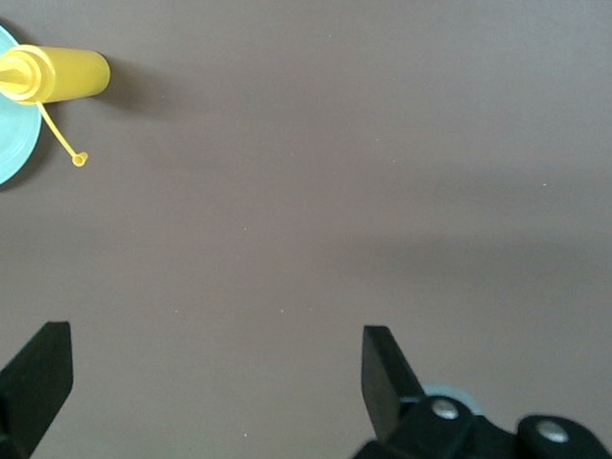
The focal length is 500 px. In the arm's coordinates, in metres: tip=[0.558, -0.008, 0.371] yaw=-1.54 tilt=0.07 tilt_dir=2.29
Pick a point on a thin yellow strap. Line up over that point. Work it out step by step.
Thin yellow strap: pixel (77, 158)
Going straight down, the gripper lands at: (259, 155)
Offset right in the picture ≈ -0.154 m
Offset up in the picture ≈ 0.015 m
Picture right, in the arm's axes = (cos(yaw), sin(yaw)) = (cos(-1.54), sin(-1.54)) = (0.031, -1.000)
Picture up, in the arm's axes = (-sin(yaw), cos(yaw)) = (1.000, 0.031)
Move = offset right × picture right + offset up × picture up = -0.154 × (0.031, -1.000) + 0.015 × (1.000, 0.031) = (0.010, 0.154) m
Goal = tip + move = (0.558, -0.008) + (0.010, 0.154) = (0.568, 0.146) m
Length of the move = √(0.010² + 0.154²) = 0.154 m
Lined up before the move (within 0.02 m)? 0.154 ≥ 0.02, so no
